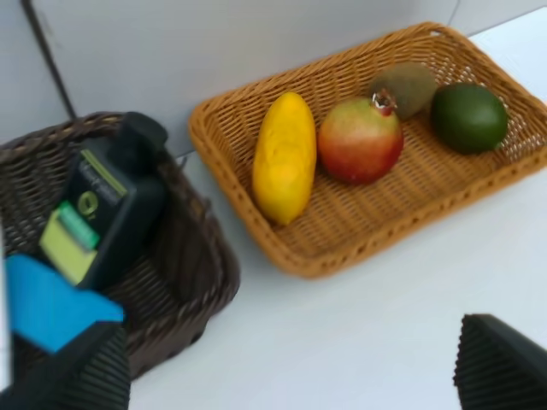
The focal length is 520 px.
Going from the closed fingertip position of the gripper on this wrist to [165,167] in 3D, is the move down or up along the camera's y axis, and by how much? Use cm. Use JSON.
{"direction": "up", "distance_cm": 6.0}

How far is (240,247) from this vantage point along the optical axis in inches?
17.33

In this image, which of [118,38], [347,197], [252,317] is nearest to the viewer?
[118,38]

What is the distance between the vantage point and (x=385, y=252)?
444 mm

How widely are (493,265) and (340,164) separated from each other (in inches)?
6.14

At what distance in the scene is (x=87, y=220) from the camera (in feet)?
1.21

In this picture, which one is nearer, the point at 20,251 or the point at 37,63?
the point at 37,63

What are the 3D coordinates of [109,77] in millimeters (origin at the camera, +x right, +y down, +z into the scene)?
(-126, -98, 391)

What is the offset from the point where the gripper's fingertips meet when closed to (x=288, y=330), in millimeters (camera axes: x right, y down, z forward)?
(5, 65, 281)

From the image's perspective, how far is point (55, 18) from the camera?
0.33 m

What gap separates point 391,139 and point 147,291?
23.2 cm

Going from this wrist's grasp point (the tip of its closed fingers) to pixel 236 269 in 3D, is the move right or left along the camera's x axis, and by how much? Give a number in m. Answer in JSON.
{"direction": "left", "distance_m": 0.030}

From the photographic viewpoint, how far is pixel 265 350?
0.40 meters

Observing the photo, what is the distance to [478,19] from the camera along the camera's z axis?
591 mm

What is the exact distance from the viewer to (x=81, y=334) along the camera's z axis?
0.359 ft

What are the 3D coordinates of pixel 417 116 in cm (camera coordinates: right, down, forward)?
(13.9, -9.2, 51.7)

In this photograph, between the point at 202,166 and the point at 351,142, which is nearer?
the point at 351,142

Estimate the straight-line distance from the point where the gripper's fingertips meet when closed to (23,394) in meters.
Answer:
0.06

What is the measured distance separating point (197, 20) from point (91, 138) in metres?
0.12

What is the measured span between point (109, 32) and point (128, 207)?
12.3cm

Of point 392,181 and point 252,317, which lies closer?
point 252,317

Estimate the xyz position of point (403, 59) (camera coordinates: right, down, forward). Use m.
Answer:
(0.126, -0.150, 0.523)

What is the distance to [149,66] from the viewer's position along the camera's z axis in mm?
400

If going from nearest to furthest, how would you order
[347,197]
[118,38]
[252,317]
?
[118,38]
[252,317]
[347,197]

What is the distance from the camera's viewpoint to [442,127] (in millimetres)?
484

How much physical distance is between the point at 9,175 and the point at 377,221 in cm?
29.2

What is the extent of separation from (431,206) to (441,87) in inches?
6.22
